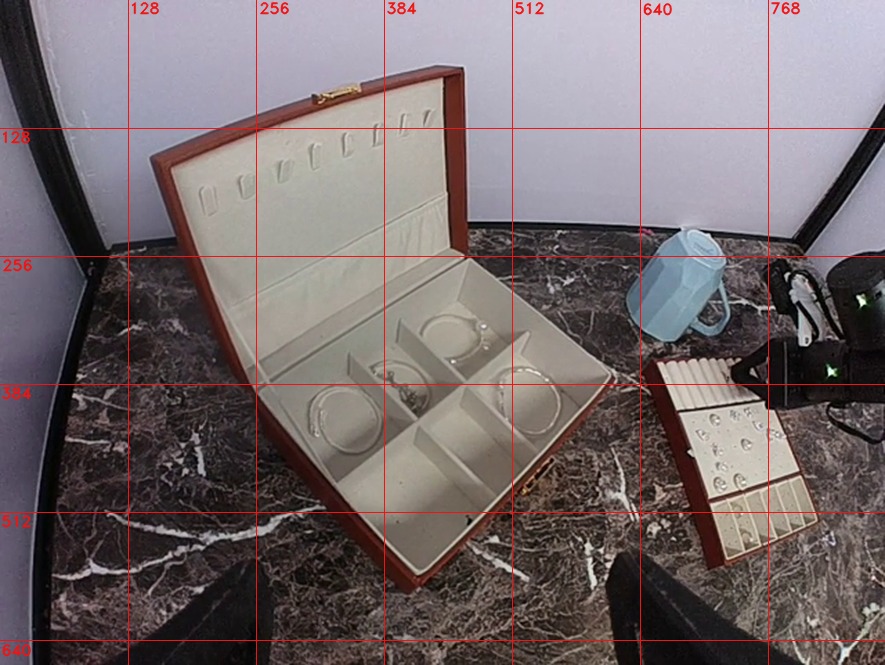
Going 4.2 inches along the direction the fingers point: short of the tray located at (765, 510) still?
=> yes
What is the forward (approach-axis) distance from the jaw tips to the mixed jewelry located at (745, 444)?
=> 9.9 inches
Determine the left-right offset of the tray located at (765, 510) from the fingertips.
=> 12.3 inches to the right
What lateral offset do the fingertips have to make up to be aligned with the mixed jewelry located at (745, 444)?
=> 12.0 inches to the right
